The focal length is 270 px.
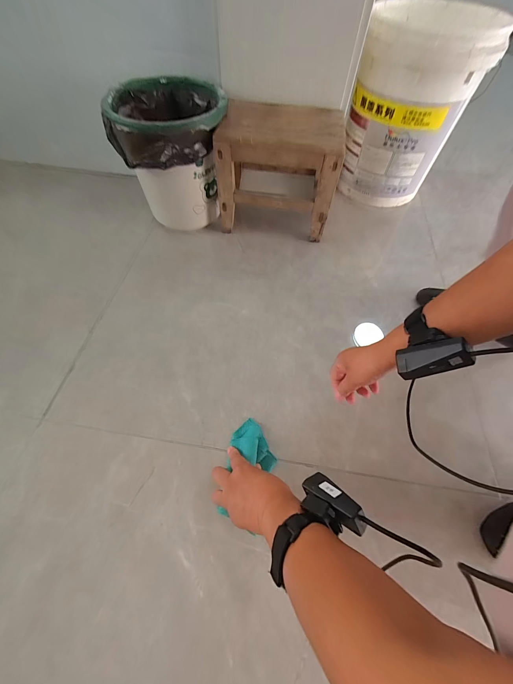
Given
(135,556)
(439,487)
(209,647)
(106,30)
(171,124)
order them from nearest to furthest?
(209,647), (135,556), (439,487), (171,124), (106,30)

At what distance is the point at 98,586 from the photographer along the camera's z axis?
1.240ft

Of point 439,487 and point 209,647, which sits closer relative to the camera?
point 209,647

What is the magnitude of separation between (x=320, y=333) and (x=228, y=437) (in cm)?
29.5

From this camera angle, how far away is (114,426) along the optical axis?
1.606ft

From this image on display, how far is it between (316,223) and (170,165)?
36.2cm

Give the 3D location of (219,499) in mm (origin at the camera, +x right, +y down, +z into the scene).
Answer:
(-53, 227, 391)

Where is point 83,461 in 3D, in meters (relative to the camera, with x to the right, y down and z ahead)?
(-0.292, 0.202, 0.459)

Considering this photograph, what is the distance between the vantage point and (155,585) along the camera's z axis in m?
0.38

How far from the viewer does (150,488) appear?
0.44m

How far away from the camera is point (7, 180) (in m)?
0.84

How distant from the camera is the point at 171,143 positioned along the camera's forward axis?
542 millimetres

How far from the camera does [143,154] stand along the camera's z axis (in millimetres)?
576

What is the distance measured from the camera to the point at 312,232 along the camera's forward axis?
28.23 inches

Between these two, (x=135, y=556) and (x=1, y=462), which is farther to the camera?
(x=1, y=462)

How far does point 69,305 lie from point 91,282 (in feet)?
0.26

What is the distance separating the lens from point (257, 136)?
21.73 inches

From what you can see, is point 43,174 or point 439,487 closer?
point 439,487

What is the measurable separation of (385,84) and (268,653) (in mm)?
1070

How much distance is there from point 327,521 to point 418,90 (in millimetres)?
828

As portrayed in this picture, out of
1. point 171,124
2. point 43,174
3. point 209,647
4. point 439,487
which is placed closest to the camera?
point 209,647

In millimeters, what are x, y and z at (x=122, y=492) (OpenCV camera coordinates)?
(-216, 243, 438)

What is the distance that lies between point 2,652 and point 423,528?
0.59 m
